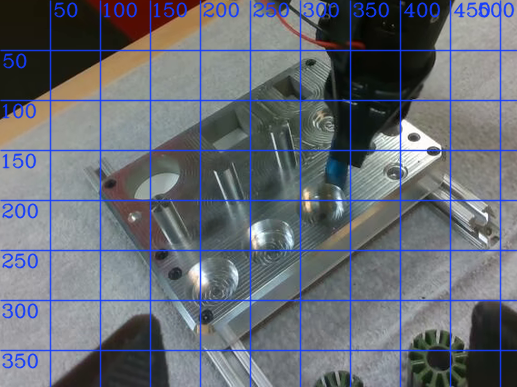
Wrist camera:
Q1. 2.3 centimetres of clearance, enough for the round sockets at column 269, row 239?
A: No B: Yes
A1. A

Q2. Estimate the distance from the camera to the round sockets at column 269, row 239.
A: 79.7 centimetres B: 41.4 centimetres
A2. B

